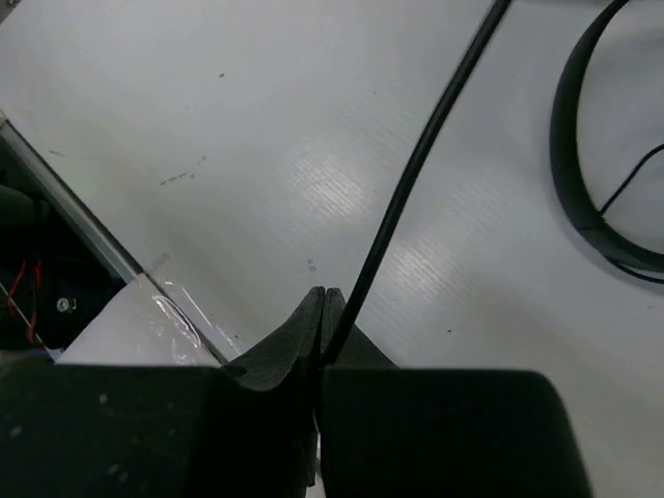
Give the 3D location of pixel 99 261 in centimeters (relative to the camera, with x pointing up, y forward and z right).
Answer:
(-1.2, 29.6, -17.7)

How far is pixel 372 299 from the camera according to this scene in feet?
0.83

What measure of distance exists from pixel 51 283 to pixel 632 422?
377 millimetres

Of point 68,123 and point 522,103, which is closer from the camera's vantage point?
point 522,103

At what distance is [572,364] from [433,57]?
21.1 cm

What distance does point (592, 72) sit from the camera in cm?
25.1

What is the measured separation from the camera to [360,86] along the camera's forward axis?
0.931 ft

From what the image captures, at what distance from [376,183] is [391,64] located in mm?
87

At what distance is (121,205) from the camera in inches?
12.09

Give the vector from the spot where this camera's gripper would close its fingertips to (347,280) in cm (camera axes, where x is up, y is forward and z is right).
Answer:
(-0.3, 11.0, 1.0)

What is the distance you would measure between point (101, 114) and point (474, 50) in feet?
0.95

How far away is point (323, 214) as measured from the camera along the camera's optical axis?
0.27m

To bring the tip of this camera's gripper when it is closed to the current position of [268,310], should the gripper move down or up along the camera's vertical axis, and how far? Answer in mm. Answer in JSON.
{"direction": "down", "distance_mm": 23}

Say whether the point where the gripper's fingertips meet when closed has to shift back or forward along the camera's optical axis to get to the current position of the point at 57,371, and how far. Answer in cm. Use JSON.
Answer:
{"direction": "back", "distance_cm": 11.5}

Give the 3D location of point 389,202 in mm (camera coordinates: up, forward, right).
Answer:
(28, 262, 31)

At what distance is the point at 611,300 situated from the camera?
225 millimetres

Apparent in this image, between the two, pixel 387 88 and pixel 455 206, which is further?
pixel 387 88

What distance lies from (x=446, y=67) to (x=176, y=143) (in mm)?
203

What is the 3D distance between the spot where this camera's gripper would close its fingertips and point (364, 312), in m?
0.11

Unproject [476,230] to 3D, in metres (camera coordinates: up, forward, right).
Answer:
(0.009, 0.248, 0.083)

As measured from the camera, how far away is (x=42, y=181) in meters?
0.32

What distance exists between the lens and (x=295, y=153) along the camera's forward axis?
0.28m

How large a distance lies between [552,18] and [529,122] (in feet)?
0.25

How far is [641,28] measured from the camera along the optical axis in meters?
0.25

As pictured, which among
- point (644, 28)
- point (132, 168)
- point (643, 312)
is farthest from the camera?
point (132, 168)

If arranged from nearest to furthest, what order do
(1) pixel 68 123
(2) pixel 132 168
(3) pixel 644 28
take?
(3) pixel 644 28 < (2) pixel 132 168 < (1) pixel 68 123

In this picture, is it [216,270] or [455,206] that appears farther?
[216,270]
